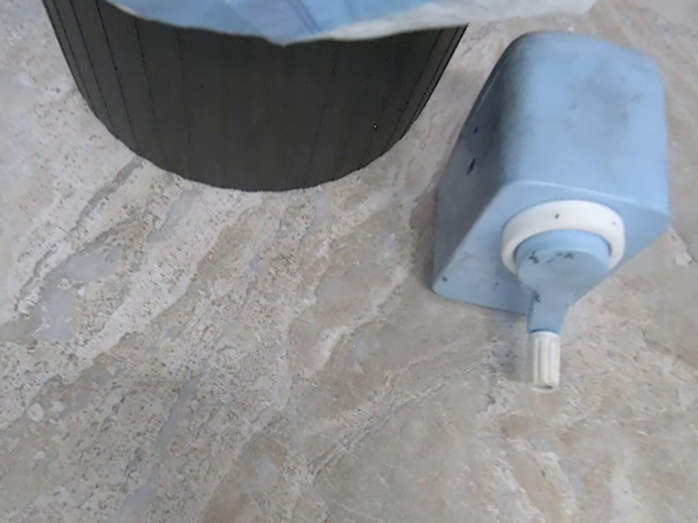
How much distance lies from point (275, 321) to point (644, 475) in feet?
0.501

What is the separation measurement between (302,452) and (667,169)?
0.485 feet

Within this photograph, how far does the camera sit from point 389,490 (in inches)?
8.32

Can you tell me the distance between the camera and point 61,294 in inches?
8.63

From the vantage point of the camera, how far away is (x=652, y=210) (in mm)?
191

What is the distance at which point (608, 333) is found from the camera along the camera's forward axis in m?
0.261

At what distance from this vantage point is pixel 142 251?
0.234 m

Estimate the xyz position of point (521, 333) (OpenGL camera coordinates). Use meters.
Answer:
(0.069, -0.030, -0.252)

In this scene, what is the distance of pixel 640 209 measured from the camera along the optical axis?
0.191m

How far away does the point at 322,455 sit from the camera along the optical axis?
0.212 metres

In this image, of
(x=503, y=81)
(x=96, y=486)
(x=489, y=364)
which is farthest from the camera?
(x=489, y=364)

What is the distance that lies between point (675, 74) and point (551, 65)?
0.173 metres

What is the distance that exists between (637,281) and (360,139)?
0.444 feet

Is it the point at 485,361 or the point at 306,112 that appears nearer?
the point at 306,112

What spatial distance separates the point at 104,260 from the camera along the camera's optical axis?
0.752 feet

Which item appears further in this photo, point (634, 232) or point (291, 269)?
point (291, 269)

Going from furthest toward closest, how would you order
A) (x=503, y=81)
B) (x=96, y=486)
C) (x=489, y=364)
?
(x=489, y=364) > (x=503, y=81) > (x=96, y=486)

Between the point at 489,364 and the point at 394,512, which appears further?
the point at 489,364

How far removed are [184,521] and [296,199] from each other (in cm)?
13.4

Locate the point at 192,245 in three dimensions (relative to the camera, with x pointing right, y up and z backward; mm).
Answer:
(-67, 5, -241)

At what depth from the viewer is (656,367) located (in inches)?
10.14

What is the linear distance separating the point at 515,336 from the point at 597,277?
5.9 centimetres

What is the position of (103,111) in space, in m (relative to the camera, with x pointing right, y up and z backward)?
(-0.107, 0.060, -0.247)
